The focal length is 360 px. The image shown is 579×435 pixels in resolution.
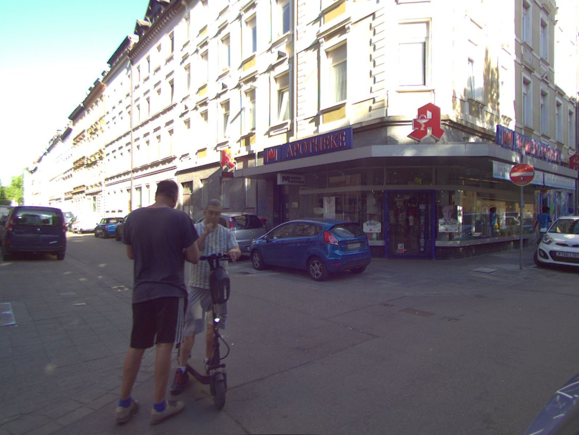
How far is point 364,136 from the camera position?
476 inches

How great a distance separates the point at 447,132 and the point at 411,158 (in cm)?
162

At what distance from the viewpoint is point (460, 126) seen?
11804mm

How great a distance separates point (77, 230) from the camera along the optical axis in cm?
3033

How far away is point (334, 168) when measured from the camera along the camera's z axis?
1310 cm

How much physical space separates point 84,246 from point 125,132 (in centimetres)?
1858

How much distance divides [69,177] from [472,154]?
60.9 m

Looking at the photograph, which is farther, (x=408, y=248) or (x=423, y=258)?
(x=408, y=248)

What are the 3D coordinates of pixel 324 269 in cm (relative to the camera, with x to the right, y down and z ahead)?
(82, 118, 856)

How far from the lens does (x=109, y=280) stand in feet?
28.0

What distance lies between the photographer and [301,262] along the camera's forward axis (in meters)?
9.20

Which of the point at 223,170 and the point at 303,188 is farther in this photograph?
the point at 223,170

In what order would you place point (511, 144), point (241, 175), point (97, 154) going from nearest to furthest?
point (511, 144) → point (241, 175) → point (97, 154)

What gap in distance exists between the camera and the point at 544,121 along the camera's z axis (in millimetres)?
18748

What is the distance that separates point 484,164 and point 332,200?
516 cm

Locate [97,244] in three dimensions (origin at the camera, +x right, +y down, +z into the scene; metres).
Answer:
(-9.91, 1.36, 18.32)

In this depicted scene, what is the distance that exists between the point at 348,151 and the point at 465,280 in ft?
14.9

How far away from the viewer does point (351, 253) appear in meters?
8.58

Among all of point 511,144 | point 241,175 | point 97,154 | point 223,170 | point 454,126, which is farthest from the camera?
point 97,154

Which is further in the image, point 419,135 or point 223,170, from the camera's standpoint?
point 223,170

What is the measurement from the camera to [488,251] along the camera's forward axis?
13480mm

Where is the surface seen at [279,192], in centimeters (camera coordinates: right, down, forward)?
(-48, -110, 1624)

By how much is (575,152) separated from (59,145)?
236ft
